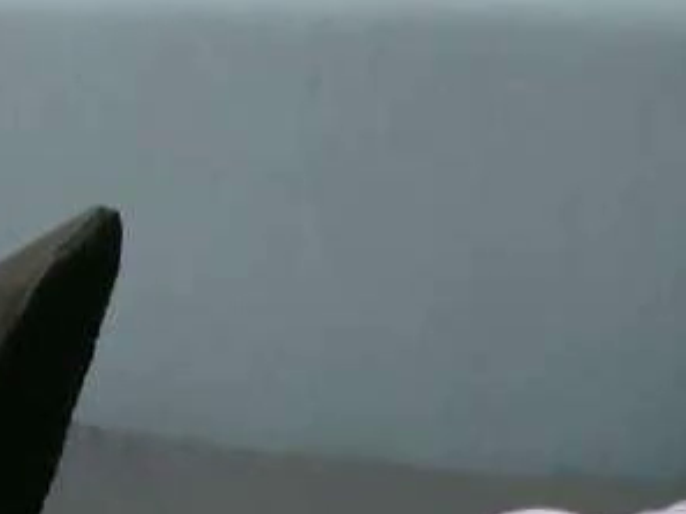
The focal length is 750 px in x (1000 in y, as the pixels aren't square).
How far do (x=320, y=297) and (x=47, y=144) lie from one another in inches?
9.69

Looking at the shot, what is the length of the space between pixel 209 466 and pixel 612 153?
36.1 cm

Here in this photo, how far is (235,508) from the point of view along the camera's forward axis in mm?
571

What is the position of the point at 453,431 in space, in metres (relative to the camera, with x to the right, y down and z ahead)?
(0.090, 0.107, 0.613)

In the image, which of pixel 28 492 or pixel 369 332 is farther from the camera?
pixel 369 332

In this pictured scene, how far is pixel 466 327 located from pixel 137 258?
0.270 metres

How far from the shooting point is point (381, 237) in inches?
22.55

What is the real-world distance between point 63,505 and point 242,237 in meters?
0.202

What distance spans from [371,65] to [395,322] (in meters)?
0.150

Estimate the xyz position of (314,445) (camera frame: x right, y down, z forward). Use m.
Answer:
(-0.024, 0.118, 0.627)

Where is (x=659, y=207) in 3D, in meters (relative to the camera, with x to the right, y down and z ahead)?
(0.230, -0.027, 0.540)

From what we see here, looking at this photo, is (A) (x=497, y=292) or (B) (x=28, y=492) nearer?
(B) (x=28, y=492)

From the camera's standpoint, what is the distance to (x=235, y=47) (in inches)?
22.54

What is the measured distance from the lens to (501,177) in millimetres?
547

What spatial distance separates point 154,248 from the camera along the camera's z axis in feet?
2.004

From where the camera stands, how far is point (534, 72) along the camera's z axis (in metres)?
0.529

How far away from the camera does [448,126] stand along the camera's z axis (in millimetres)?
547

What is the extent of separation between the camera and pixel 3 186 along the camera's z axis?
2.080ft

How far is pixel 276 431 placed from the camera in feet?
2.069

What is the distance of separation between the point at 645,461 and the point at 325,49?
1.155 ft
